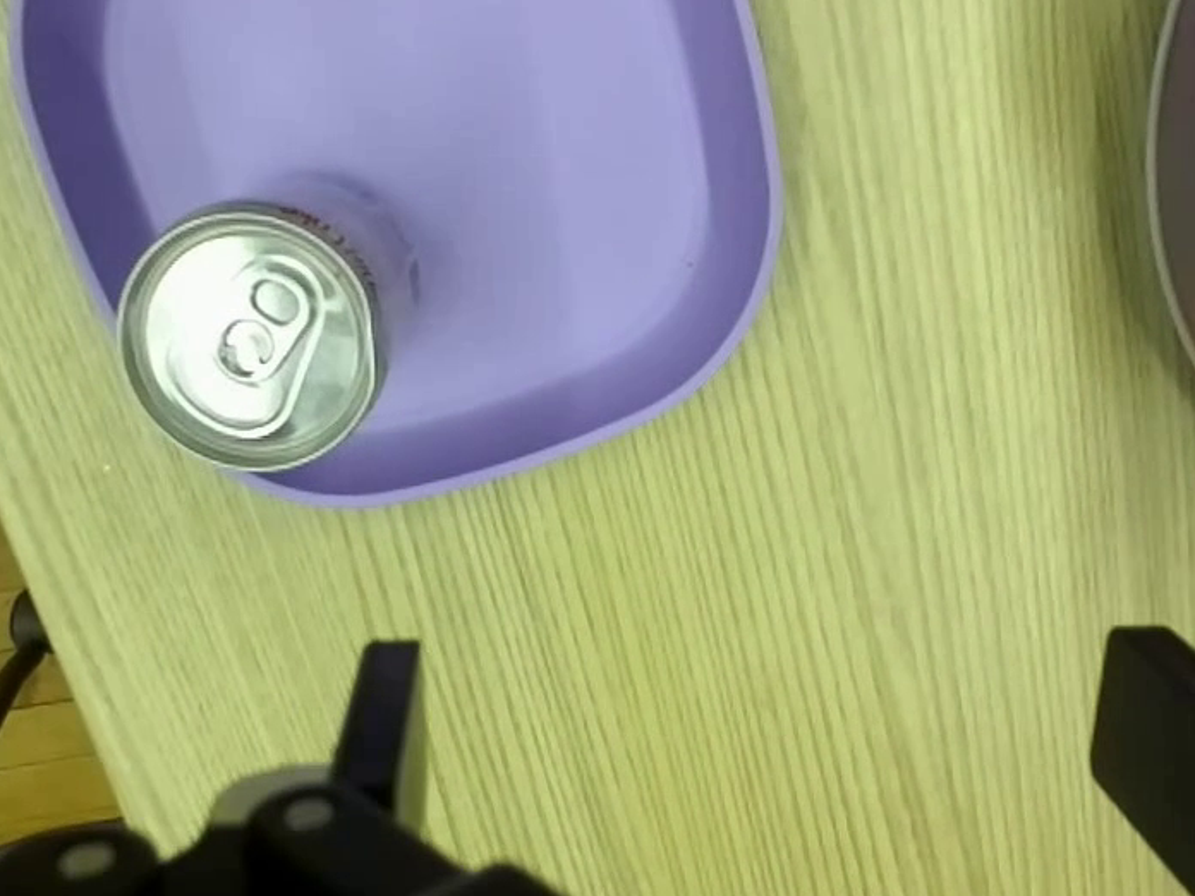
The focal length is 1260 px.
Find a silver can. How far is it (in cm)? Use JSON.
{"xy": [266, 301], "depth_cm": 26.1}
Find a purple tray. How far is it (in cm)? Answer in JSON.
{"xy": [510, 78], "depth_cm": 34.6}
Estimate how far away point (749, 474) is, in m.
0.384
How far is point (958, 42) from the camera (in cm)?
34.8
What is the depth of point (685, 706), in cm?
40.8
